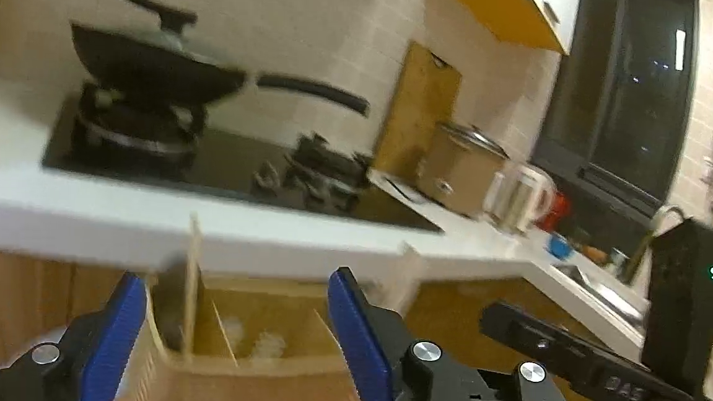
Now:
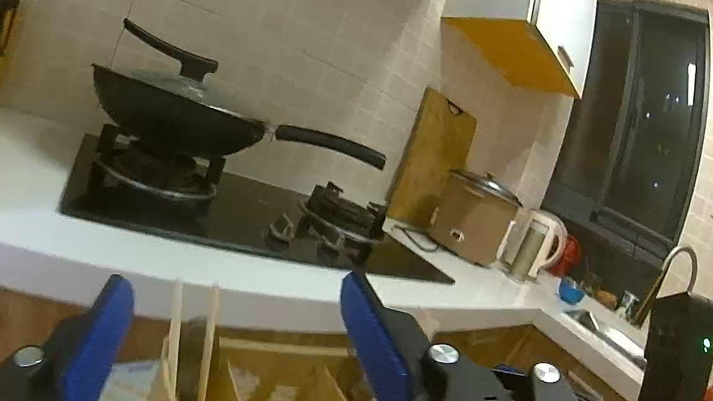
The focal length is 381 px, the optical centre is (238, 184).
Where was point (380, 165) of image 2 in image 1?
[364, 112]
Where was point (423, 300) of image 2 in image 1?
[411, 247]
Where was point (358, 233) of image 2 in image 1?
[345, 183]
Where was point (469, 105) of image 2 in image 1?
[453, 58]
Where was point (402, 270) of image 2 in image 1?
[390, 218]
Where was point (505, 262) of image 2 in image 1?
[493, 215]
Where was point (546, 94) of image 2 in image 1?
[532, 49]
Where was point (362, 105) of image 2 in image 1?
[345, 56]
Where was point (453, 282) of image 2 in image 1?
[441, 232]
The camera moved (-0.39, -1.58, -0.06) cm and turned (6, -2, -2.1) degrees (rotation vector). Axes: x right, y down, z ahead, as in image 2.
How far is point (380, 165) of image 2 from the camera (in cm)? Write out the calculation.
In image 1: (364, 112)
Lens distortion: small
Without the rotation = (364, 112) rotated by (-6, 2, 2.1) degrees = (379, 157)
Disparity in y = 157 - 165 = -8 px, too small to triangulate
Depth by eye ~ 54.8 cm
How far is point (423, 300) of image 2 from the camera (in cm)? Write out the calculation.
In image 1: (411, 247)
Lens distortion: too large to triangulate
Depth by eye ~ 54.2 cm
